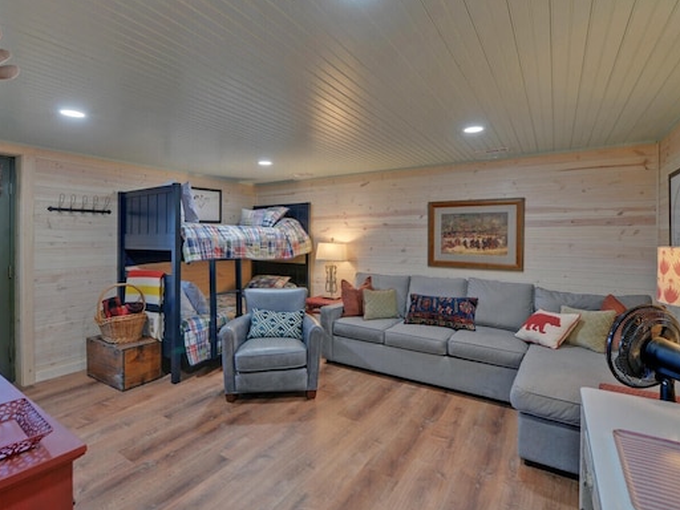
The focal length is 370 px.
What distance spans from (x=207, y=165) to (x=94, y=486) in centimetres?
336

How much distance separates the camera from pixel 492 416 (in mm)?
3036

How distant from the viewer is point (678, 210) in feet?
9.62

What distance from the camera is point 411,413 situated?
3.04 metres

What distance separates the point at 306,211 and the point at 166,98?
321 centimetres

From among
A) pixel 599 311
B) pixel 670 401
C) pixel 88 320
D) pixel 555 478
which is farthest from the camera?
pixel 88 320

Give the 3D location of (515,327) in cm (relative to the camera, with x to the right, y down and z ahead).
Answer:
(172, 71, 371)

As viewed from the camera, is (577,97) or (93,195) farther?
(93,195)

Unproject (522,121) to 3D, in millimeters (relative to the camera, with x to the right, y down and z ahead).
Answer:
(1381, -1013, 2888)

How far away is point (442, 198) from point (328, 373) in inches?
95.4

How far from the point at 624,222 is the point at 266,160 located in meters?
3.61

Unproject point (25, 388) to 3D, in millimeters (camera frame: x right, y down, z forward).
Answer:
(-2962, 1258, 3384)

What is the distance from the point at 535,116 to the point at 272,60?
6.50 feet

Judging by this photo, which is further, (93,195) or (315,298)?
(315,298)

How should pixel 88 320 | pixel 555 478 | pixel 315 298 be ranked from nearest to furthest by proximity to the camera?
pixel 555 478
pixel 88 320
pixel 315 298

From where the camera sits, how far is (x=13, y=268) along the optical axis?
3446 millimetres

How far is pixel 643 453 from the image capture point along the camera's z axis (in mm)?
1106

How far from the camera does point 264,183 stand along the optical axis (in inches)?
231

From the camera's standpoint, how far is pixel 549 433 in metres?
2.28

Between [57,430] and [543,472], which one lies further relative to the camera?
[543,472]

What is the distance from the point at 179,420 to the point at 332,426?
1.19 m

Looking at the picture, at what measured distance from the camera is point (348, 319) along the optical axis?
13.7ft

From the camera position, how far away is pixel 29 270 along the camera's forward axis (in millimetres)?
3458
